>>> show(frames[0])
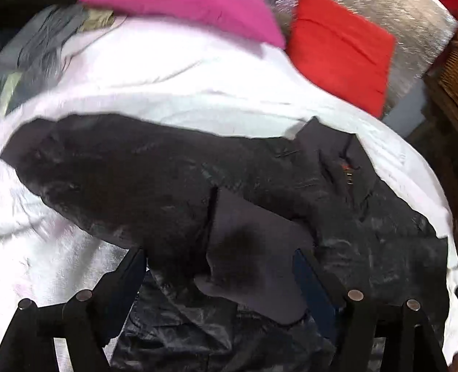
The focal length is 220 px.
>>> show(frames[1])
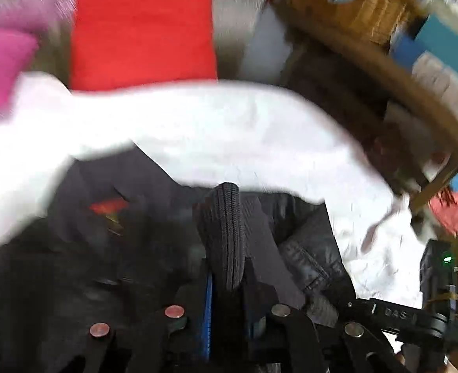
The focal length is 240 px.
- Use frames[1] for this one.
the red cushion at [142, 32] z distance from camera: 49.1cm
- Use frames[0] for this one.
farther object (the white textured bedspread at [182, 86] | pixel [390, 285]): the white textured bedspread at [182, 86]
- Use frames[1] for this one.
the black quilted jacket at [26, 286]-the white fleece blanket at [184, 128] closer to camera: the black quilted jacket
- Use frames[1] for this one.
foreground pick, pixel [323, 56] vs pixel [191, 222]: pixel [191, 222]
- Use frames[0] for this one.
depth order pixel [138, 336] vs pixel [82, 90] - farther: pixel [82, 90]
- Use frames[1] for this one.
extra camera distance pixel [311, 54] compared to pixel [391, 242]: 48.3cm
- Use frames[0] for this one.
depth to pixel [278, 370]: 14.4cm
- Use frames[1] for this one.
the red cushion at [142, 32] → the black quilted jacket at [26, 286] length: 58.8cm
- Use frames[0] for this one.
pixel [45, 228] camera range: 15.9cm
